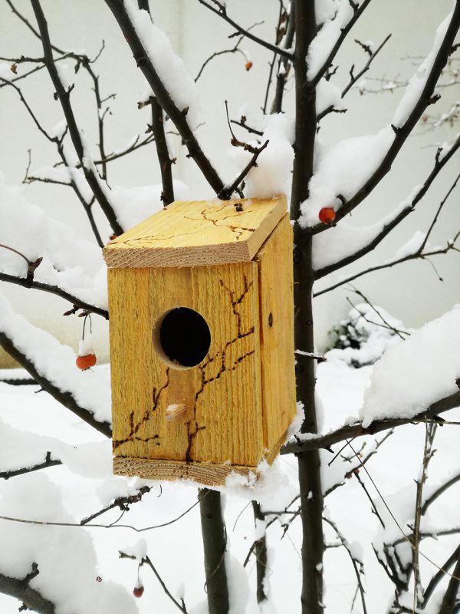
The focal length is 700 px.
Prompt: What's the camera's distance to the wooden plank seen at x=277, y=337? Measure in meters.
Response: 0.496

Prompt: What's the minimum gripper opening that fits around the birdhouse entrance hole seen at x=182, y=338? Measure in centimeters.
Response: 4.7

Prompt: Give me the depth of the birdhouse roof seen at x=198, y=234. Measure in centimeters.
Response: 45.0

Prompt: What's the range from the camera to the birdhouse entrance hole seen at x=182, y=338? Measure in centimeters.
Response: 57.8

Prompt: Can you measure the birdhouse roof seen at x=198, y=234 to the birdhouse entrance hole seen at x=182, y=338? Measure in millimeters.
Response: 148

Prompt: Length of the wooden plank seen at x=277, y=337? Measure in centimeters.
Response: 17.3

